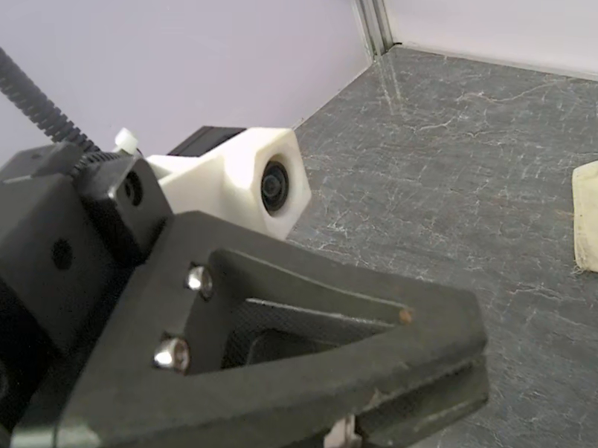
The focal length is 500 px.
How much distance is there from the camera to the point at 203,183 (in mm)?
175

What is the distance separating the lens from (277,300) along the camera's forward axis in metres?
0.124

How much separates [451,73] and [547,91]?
144 mm

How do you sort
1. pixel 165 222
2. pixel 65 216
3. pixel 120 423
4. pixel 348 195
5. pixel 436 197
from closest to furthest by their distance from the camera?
pixel 120 423 < pixel 65 216 < pixel 165 222 < pixel 436 197 < pixel 348 195

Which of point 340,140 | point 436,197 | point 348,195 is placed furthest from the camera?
point 340,140

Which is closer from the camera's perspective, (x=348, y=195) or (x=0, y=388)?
(x=0, y=388)

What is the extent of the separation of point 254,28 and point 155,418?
713 millimetres

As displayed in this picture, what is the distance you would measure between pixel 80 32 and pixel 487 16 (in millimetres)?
508

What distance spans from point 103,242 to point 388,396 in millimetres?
72

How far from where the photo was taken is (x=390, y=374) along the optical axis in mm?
95

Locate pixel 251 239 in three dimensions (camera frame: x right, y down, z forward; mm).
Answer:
(-11, 4, 127)

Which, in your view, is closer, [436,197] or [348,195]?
[436,197]

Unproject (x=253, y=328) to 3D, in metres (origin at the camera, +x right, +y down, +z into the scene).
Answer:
(-0.012, 0.027, 0.133)

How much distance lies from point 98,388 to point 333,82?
0.793 meters

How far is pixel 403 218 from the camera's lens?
53.5cm

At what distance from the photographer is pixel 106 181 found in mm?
117

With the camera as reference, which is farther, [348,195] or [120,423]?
[348,195]

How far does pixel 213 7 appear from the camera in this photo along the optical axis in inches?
27.44

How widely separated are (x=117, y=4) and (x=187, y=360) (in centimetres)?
61.7

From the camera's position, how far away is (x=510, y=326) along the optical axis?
0.396m

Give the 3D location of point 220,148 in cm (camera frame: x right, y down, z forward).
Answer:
(-2.7, -2.4, 18.5)

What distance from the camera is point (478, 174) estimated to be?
0.539m

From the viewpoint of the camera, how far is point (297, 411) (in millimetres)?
91
